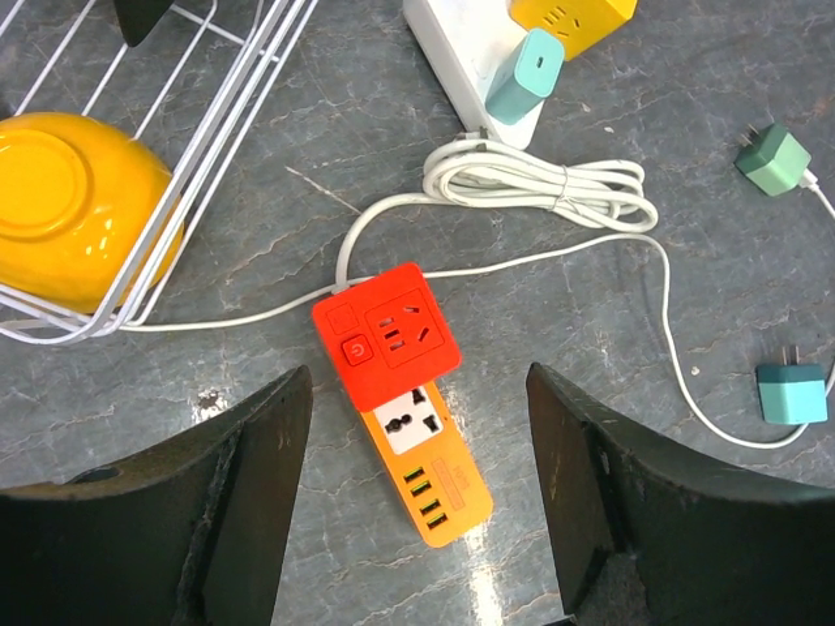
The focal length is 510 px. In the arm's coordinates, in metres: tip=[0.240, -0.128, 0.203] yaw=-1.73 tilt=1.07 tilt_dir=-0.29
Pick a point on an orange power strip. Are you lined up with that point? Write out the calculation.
Orange power strip: pixel (448, 477)
Going straight down, the gripper lands at: (372, 390)
Gap right in the image ≈ 0.055 m
Gap up in the image ≈ -0.050 m
Image right, in the arm's axes = (cos(yaw), sin(yaw)) = (cos(-1.73), sin(-1.73)) = (-0.159, -0.987)
Image up, in the arm's axes = (-sin(yaw), cos(yaw)) = (0.987, -0.159)
Move = gap right * image right + gap up * image up = 0.055 * (-0.159, -0.987) + (-0.050) * (0.987, -0.159) = (-0.058, -0.046) m
Target = tip + move = (0.240, -0.128) + (-0.058, -0.046) = (0.182, -0.174) m
Length of the move = sqrt((-0.058)^2 + (-0.046)^2) = 0.074 m
Lined up (within 0.02 m)? 0.074 >= 0.02, so no
